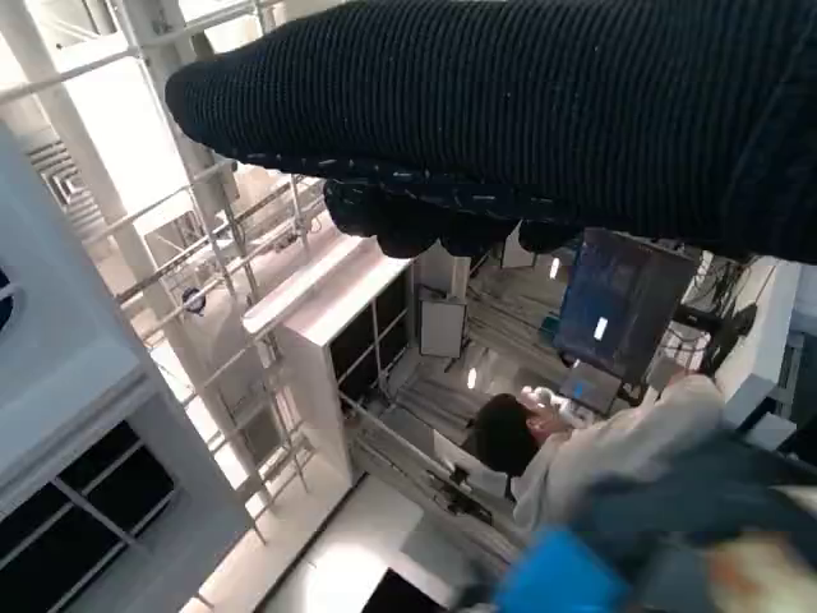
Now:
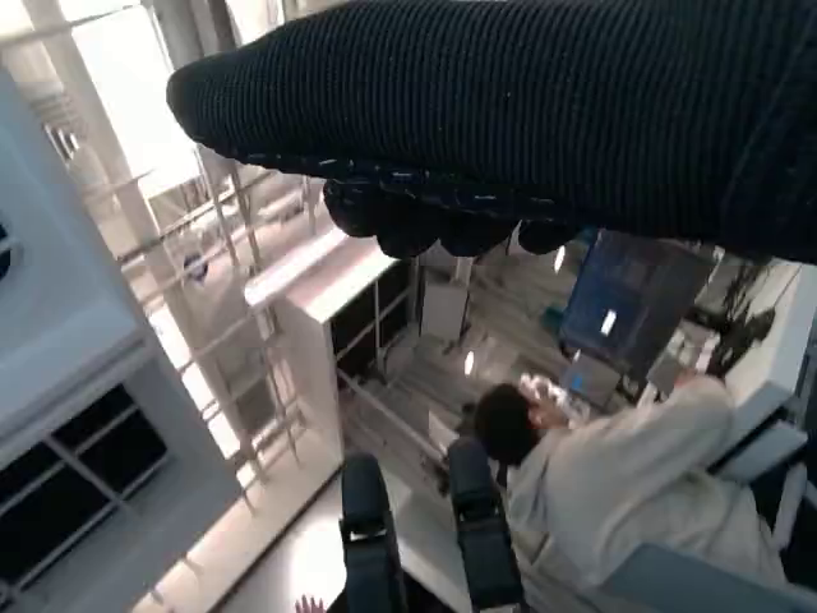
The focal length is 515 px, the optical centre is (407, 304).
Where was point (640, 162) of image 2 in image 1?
on the gripper
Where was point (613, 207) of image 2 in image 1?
on the gripper
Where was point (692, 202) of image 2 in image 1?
on the gripper
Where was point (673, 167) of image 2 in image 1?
on the gripper
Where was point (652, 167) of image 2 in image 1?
on the gripper
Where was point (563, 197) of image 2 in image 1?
on the gripper
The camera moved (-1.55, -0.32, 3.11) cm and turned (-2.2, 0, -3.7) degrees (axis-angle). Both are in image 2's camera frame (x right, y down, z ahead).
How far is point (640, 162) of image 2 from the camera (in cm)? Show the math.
Same point in image 1: it moves with the camera, so can't triangulate
Depth by eye ≈ 5.8 cm
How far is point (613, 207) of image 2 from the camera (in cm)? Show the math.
Same point in image 1: it moves with the camera, so can't triangulate
Depth by eye ≈ 6.2 cm
